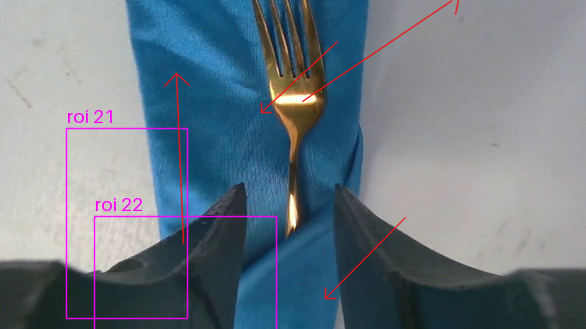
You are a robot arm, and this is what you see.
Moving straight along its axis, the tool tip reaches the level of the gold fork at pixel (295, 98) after twenty-nine millimetres.
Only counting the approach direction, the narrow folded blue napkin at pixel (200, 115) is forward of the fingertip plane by twenty-eight millimetres.
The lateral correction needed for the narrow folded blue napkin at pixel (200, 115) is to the left.
